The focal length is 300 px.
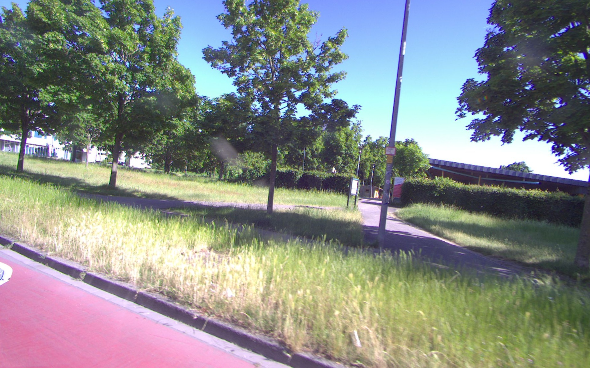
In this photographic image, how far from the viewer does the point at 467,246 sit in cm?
992

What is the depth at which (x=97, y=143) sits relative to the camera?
40.7 metres

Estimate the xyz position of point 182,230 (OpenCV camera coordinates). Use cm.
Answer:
(-231, 74, 613)

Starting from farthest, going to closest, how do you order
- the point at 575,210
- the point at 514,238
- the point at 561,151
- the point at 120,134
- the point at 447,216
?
1. the point at 575,210
2. the point at 447,216
3. the point at 120,134
4. the point at 514,238
5. the point at 561,151

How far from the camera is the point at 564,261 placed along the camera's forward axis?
786 centimetres

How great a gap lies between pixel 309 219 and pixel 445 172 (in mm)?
24922

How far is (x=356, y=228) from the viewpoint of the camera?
9387mm

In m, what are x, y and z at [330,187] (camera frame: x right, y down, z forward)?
(2.91, -0.42, 25.69)

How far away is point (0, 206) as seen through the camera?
6819mm

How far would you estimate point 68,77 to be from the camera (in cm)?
1225

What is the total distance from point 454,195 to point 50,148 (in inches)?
3472

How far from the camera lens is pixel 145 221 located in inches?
255

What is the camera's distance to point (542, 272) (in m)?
7.21

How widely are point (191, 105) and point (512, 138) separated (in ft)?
32.3

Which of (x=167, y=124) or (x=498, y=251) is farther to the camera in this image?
(x=167, y=124)

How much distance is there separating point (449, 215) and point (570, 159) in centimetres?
1102

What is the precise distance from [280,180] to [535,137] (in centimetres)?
2087

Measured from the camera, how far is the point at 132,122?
13.2 m

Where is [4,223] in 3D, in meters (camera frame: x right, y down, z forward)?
(-5.36, 0.55, 5.57)

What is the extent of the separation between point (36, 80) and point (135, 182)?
32.7ft

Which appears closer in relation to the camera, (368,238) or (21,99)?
(368,238)

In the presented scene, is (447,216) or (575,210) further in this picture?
(575,210)

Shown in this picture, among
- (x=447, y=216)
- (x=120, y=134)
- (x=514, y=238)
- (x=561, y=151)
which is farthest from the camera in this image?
(x=447, y=216)
